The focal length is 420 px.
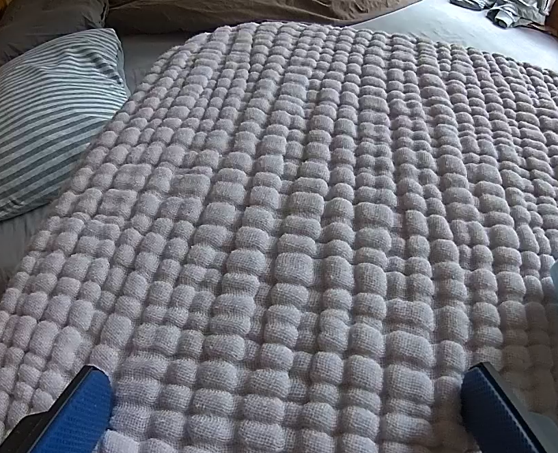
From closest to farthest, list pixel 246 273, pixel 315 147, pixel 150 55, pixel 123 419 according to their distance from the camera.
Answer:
pixel 123 419 → pixel 246 273 → pixel 315 147 → pixel 150 55

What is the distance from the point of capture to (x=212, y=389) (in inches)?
3.76

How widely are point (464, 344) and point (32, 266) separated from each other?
133 mm

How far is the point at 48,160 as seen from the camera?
607 mm

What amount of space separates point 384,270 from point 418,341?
24mm

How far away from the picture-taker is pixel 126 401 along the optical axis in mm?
93

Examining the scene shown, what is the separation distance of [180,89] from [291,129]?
60 millimetres

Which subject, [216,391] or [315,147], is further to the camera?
[315,147]

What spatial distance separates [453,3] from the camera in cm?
136.8

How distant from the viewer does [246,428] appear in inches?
3.52

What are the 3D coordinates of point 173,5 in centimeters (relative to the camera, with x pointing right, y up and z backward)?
(-30.9, 65.6, -109.5)

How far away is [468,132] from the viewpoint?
15.9 centimetres

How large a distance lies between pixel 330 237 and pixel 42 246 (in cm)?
9.5

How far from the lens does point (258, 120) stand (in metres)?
0.163

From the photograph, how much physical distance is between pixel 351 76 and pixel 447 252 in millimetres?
103

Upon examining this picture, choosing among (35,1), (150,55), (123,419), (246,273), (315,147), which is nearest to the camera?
(123,419)

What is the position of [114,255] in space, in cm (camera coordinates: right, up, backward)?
(-5.0, -0.8, -12.2)

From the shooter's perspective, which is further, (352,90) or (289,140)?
(352,90)

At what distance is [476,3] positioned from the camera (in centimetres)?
133.6

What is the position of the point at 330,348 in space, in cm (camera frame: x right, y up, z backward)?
(1.3, -3.1, -10.2)

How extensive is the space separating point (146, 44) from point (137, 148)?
42.95 inches

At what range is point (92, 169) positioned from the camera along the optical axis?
148 millimetres

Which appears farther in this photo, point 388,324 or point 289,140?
point 289,140
